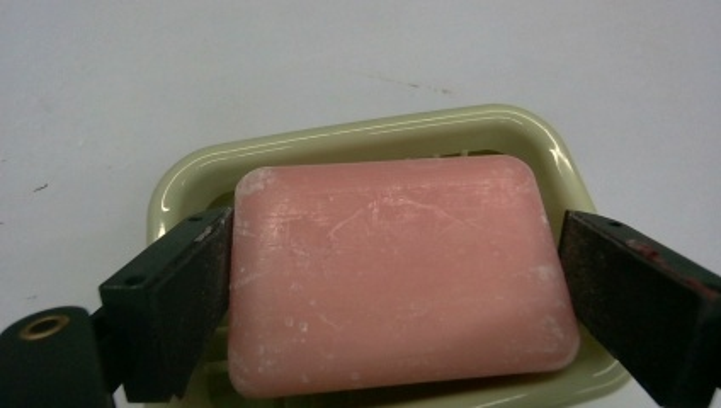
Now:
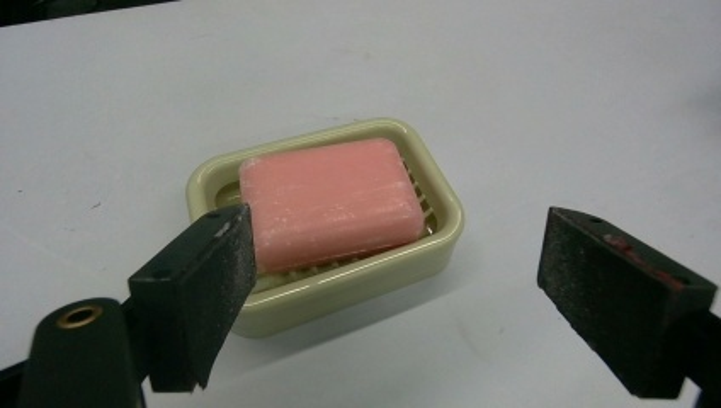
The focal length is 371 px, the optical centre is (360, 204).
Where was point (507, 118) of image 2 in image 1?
[701, 116]
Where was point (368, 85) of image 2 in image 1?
[473, 34]
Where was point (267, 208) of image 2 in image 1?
[274, 292]
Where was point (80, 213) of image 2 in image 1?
[16, 197]
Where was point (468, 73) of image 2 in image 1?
[638, 30]
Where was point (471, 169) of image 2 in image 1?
[630, 203]
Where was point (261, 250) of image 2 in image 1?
[251, 377]
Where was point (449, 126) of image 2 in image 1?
[599, 121]
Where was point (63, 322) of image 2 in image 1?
on the gripper
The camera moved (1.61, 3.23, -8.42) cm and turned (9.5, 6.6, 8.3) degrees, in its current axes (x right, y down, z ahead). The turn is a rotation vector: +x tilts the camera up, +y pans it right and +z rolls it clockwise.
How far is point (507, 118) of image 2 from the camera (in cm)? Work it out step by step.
Same point in image 1: (701, 116)
Lens distortion: small
Corrected for the turn = (701, 116) rotated by (-9.5, -6.6, -8.3) degrees = (611, 144)
Parallax in x = 611 − 507 = 104 px
Pixels from centre = 611 − 360 = 251 px
Depth = (focal length × move right − pixels from centre × move ahead) / parallax = (371 × 1.61 − 251 × (-8.42)) / 104 = (597.31 − (-2113.42)) / 104 = 2710.73 / 104 = 26.1 cm
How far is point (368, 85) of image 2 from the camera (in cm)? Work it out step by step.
Same point in image 1: (473, 34)
Lens distortion: small
Corrected for the turn = (473, 34) rotated by (-9.5, -6.6, -8.3) degrees = (403, 97)
Parallax in x = 403 − 368 = 35 px
Pixels from centre = 403 − 360 = 43 px
Depth = (focal length × move right − pixels from centre × move ahead) / parallax = (371 × 1.61 − 43 × (-8.42)) / 35 = (597.31 − (-362.06)) / 35 = 959.37 / 35 = 27.4 cm
